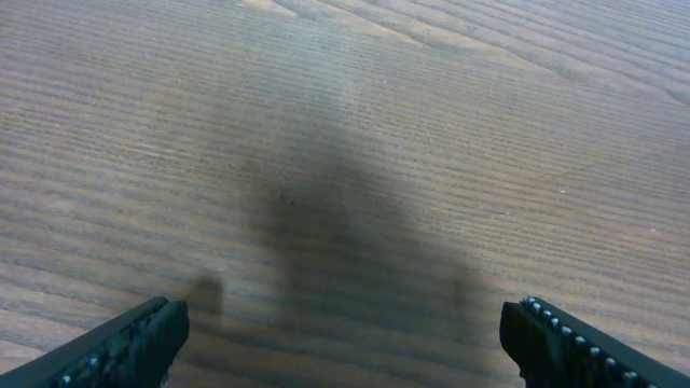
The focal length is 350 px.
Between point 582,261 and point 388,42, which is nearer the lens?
point 582,261

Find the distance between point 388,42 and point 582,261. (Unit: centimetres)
15.1

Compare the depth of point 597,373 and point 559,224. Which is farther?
point 559,224

